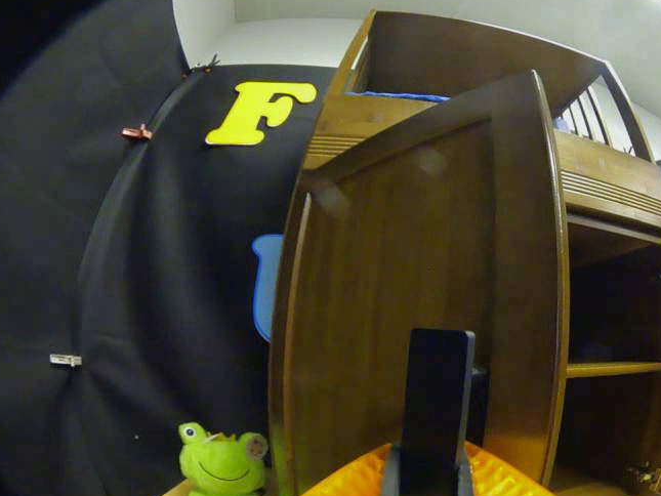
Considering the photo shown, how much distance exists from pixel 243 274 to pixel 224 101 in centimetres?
66.9

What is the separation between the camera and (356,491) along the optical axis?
0.265 ft

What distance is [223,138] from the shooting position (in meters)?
0.905

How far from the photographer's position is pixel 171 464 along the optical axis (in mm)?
610

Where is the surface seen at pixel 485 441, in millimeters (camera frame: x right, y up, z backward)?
(67, -102, -114)

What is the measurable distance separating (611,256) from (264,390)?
802 mm

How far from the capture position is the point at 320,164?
38.0 cm

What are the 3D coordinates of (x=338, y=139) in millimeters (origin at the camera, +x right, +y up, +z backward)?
(3, 153, -393)

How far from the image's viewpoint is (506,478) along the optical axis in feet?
0.237

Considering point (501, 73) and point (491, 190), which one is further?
point (501, 73)

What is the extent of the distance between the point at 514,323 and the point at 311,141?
35.0cm

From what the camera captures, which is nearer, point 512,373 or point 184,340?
point 512,373

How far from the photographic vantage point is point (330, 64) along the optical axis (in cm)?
111.9

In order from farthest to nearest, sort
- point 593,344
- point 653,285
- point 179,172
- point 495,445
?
point 179,172
point 593,344
point 653,285
point 495,445

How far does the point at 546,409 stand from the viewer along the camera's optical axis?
3.81 inches

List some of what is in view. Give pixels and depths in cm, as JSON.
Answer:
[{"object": "green frog toy", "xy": [221, 473], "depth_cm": 36.0}]

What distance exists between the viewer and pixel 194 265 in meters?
0.784

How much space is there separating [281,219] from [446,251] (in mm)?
688
